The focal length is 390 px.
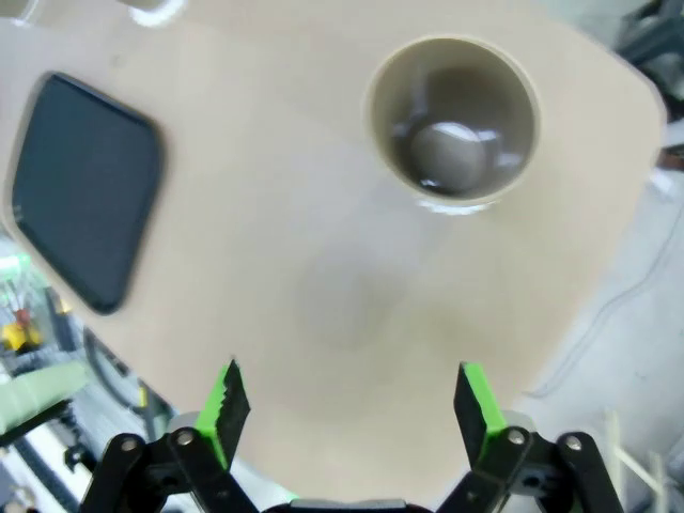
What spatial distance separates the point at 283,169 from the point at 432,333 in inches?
8.18

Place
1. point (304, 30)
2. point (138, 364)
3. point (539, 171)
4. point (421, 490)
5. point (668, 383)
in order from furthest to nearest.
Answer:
point (668, 383) → point (138, 364) → point (421, 490) → point (304, 30) → point (539, 171)

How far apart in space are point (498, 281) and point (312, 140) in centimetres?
21.2

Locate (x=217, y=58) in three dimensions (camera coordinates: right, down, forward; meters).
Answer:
(-0.133, -0.219, 0.357)

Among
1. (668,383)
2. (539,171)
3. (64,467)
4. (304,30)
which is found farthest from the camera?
(668,383)

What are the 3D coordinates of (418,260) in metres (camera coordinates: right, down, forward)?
(0.066, -0.004, 0.343)

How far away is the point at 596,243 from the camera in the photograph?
300 millimetres

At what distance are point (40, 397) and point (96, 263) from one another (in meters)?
0.393

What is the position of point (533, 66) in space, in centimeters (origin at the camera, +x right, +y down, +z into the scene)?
(17.1, -17.8, 28.9)

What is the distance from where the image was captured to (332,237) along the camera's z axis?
35.9 centimetres

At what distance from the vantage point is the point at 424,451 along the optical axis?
0.371 metres

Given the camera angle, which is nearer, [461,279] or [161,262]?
[461,279]

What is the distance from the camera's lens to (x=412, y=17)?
30.8 centimetres

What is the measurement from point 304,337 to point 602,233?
0.303 metres

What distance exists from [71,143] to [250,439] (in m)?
0.459

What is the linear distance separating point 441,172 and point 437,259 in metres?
0.076

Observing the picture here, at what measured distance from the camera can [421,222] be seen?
337 millimetres

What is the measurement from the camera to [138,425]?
679 mm

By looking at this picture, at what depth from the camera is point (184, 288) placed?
41.1 cm

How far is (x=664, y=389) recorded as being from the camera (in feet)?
3.203

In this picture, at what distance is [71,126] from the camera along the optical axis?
0.422 meters

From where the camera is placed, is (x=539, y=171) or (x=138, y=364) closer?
(x=539, y=171)
